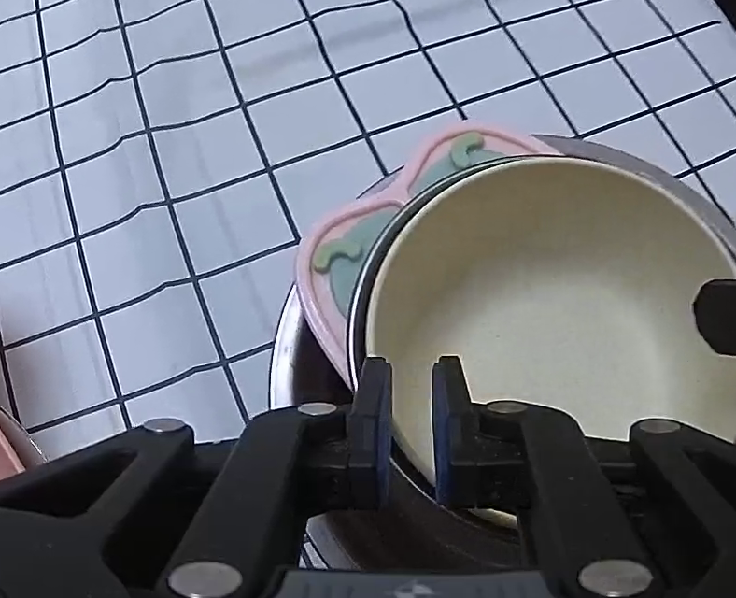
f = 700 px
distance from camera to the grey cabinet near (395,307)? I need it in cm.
The camera can't see the grey cabinet from here.

Find a cream bowl and give the pixel.
(551,305)

What's the distance to pixel (166,235) from the camera position? I need it in cm.
about 29.4 centimetres

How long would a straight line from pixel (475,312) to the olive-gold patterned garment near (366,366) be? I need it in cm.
I don't see the olive-gold patterned garment anywhere in the frame.

